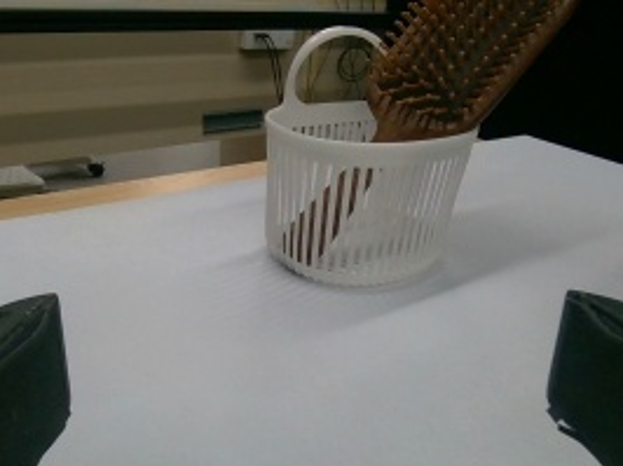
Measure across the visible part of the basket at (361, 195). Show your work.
Physical size ≈ 11.8 cm
Edges: (267, 134), (456, 189)
Size in the image = √((456 − 267)² + (189 − 134)²) = 197 px
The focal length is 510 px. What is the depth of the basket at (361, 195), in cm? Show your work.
Distance = focal length × physical size ÷ size in the image = 510 × 11.8 ÷ 197 = 30.5 cm
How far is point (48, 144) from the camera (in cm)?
134.5
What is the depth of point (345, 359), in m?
0.258
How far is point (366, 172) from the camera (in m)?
0.271
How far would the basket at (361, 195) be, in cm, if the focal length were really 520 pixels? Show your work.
Distance = focal length × physical size ÷ size in the image = 520 × 11.8 ÷ 197 = 31.1 cm
